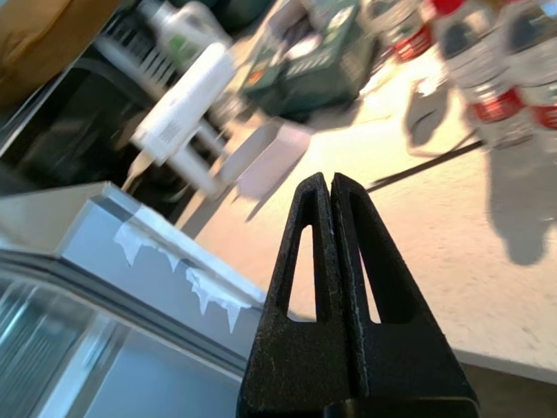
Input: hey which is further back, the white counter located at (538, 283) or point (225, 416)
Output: Point (225, 416) is the farther one.
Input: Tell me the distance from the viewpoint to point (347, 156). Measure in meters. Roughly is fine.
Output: About 0.67 meters.
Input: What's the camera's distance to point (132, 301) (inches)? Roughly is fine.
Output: Approximately 13 inches.
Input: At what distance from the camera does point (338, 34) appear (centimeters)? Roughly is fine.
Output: It's about 73 centimeters away.
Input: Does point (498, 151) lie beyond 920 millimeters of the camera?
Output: No
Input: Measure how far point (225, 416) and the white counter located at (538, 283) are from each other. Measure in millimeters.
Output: They're about 865 millimeters apart.
